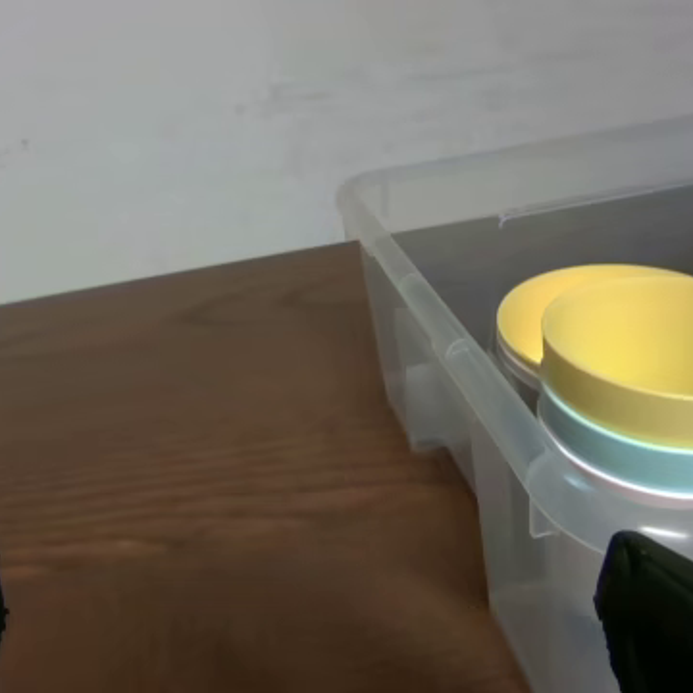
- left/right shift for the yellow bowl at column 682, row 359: Right: 13.4 cm
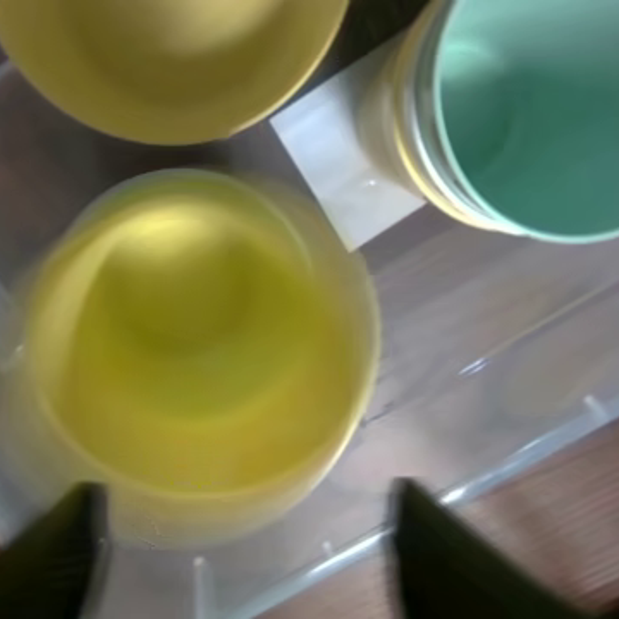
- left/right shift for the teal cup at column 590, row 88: Right: 11.4 cm
